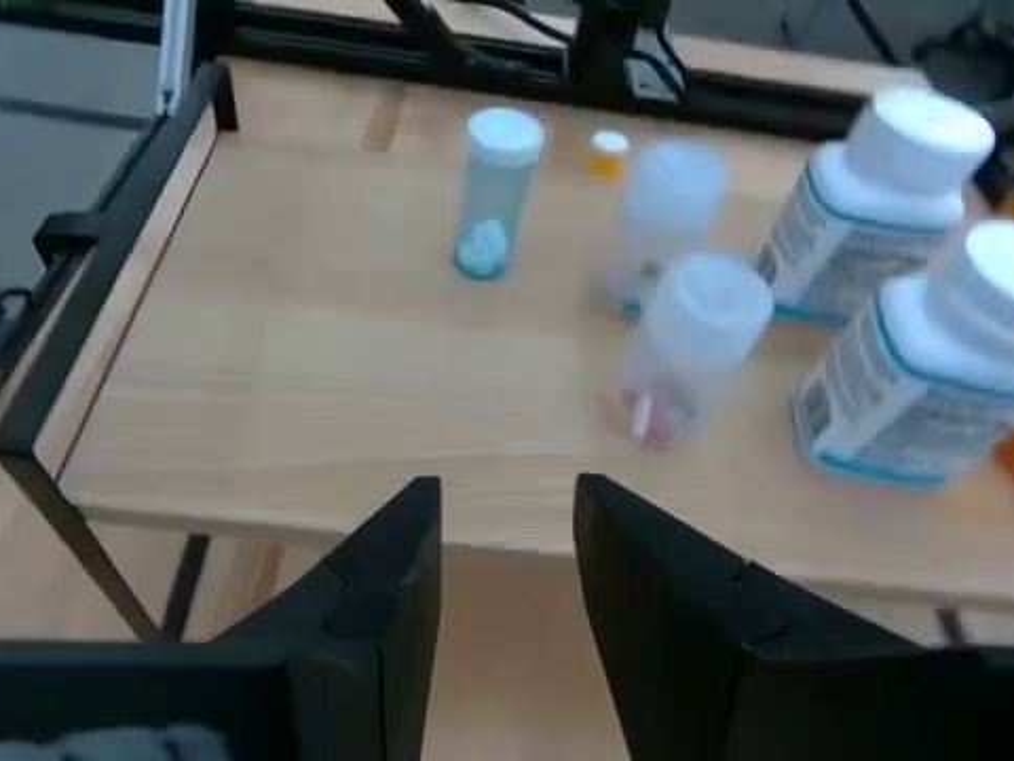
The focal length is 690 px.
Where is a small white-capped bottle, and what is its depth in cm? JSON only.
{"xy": [947, 366], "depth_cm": 18.6}
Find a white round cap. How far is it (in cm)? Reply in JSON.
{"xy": [505, 134], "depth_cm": 23.6}
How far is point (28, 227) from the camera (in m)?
1.596
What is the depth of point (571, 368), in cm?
24.9
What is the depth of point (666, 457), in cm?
22.9
